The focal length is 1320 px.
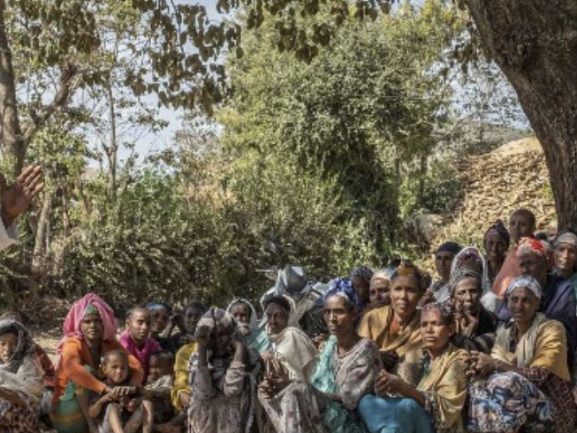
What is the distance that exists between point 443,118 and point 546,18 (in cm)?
2256

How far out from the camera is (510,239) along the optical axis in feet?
33.7

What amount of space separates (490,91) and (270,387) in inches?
994

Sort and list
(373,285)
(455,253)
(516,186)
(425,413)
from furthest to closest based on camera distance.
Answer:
(516,186) → (455,253) → (373,285) → (425,413)

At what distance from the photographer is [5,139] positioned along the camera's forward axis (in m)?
17.9

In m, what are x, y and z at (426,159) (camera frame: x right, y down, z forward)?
(3.19, -1.31, 30.67)

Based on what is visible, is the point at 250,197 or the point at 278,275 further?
the point at 250,197

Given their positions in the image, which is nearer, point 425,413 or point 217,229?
point 425,413

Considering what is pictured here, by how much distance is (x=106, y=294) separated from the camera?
18512mm

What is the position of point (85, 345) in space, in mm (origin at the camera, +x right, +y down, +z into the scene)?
(-1496, 948, 9735)

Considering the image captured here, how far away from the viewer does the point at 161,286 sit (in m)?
19.0

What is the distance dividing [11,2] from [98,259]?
4.89 m

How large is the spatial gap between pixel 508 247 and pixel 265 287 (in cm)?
1002

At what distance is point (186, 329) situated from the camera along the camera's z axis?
1025 centimetres

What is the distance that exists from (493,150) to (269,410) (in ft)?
78.0

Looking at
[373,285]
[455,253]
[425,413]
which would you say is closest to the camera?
[425,413]

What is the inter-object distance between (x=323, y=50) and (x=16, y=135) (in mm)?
10143

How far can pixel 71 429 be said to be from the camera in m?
9.80

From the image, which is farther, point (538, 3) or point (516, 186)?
point (516, 186)

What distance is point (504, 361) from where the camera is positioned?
7.89 metres

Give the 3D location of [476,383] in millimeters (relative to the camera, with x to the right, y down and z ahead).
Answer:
(1120, 991, 7804)

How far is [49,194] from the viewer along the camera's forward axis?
18.7 metres

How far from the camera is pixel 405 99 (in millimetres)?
26041
